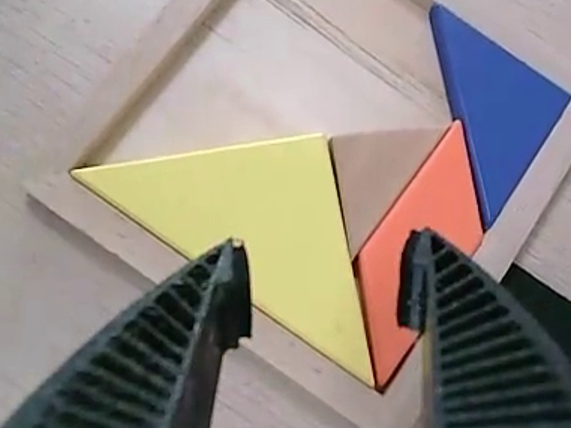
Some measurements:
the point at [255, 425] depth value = 18.2 cm
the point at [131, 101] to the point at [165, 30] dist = 2.3 cm
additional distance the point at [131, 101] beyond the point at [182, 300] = 7.3 cm
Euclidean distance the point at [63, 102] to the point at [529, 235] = 13.8 cm
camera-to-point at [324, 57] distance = 19.8 cm
